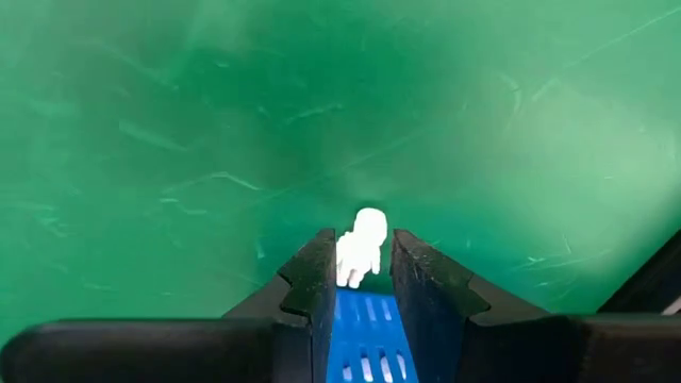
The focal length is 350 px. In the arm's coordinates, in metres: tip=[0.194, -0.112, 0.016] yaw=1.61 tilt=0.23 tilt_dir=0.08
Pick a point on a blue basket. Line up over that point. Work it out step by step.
Blue basket: pixel (369, 355)
Spot straight below the gripper: (367, 205)
Error right in the image ≈ 0.001 m
Error up in the image ≈ -0.036 m
Image right, in the arm's axes = (cos(yaw), sin(yaw)) = (cos(1.61), sin(1.61)) = (-0.039, 0.999)
Image up, in the arm's axes = (-sin(yaw), cos(yaw)) = (-0.999, -0.039)
Move = error right × image right + error up × image up = 0.001 × (-0.039, 0.999) + (-0.036) × (-0.999, -0.039) = (0.036, 0.002) m
New position = tip + move = (0.194, -0.112) + (0.036, 0.002) = (0.230, -0.110) m
Length of the move = √(0.036² + 0.002²) = 0.036 m
Lined up to begin with (within 0.02 m)? 0.036 ≥ 0.02, so no
